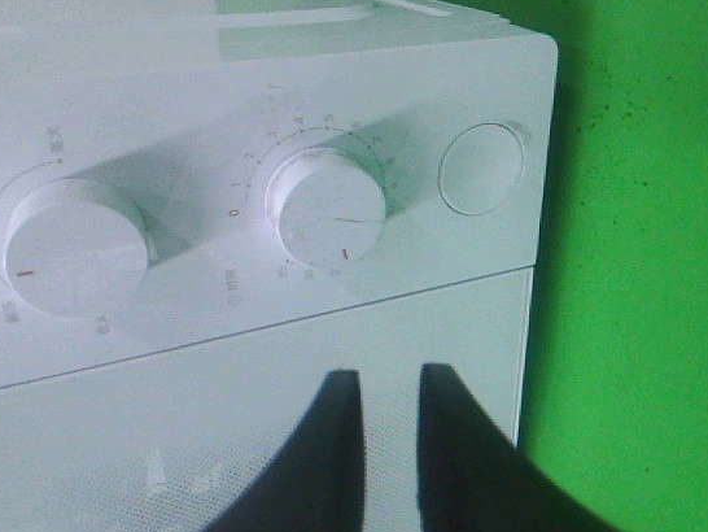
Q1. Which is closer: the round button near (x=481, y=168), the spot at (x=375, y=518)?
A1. the round button near (x=481, y=168)

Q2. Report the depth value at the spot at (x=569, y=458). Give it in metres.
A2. 0.279 metres

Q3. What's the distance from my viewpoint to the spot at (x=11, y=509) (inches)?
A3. 9.2 inches

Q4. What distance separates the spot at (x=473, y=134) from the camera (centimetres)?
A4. 22.6 centimetres

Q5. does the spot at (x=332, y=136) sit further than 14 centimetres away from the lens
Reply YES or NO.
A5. YES

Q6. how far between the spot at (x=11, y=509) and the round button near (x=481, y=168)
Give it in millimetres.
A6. 204 millimetres

